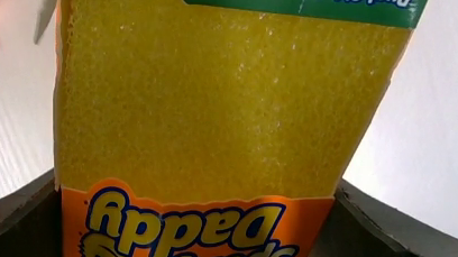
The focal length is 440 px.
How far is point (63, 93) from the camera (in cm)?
8.3
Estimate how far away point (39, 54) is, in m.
0.229
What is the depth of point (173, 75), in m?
0.082
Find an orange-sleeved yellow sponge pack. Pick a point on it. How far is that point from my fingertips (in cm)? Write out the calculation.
Where the fingertips would meet: at (189, 166), depth ≈ 14.9 cm
Orange-sleeved yellow sponge pack: at (239, 14), depth ≈ 7.7 cm
Forward = object depth − fingertip depth = 7.7 − 14.9 = -7.2 cm
Right of the fingertips ≈ 1.1 cm
Down from the fingertips ≈ -3.6 cm
Straight-line distance = √(forward² + right² + down²) = √((-7.2)² + 1.1² + (-3.6)²) = 8.1 cm
